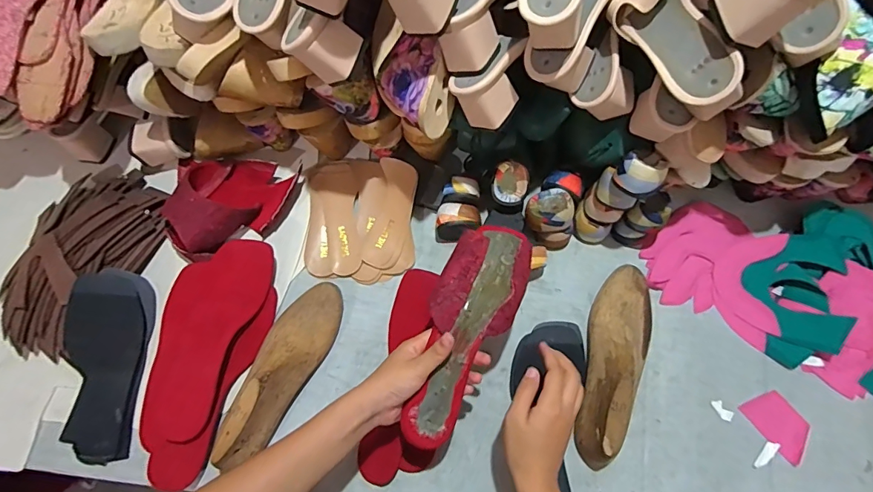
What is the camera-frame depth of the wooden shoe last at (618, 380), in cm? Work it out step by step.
Edges: (625, 264), (600, 470)
Actual size parallel to the image plane ≈ 24.6 cm
Apparent size = √((625 - 600)² + (470 - 264)²) = 208 px
Focal length ≈ 450 px
Depth = focal length · actual size / apparent size = 450 · 24.6 / 208 = 53.2 cm
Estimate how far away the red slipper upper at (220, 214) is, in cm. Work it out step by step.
Edges: (162, 210), (283, 210)
Actual size parallel to the image plane ≈ 16.4 cm
Apparent size = 283 - 162 = 121 px
Depth = focal length · actual size / apparent size = 450 · 16.4 / 121 = 61.0 cm
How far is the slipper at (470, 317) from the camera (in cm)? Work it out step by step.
Edges: (505, 227), (413, 447)
Actual size parallel to the image plane ≈ 25.0 cm
Apparent size = √((505 - 413)² + (447 - 227)²) = 238 px
Depth = focal length · actual size / apparent size = 450 · 25.0 / 238 = 47.3 cm
